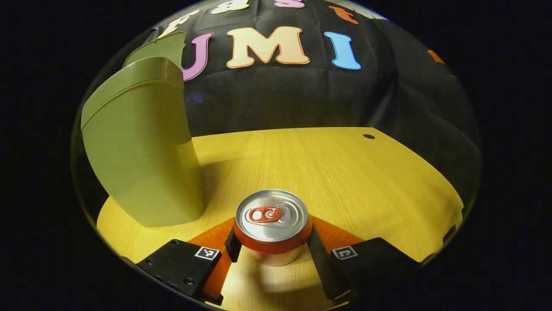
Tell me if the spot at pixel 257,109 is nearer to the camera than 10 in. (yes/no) No.
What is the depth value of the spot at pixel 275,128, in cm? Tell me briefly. Looking through the camera, the spot at pixel 275,128 is about 61.3 cm away.
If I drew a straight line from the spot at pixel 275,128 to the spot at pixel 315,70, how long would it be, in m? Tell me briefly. distance from the spot at pixel 275,128 to the spot at pixel 315,70 is roughly 0.356 m
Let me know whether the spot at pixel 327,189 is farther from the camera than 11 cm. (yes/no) Yes.
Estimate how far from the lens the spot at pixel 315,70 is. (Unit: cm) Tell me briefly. The spot at pixel 315,70 is at a depth of 45.7 cm.
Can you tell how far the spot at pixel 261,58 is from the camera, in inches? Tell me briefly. The estimated depth of the spot at pixel 261,58 from the camera is 16.6 in.
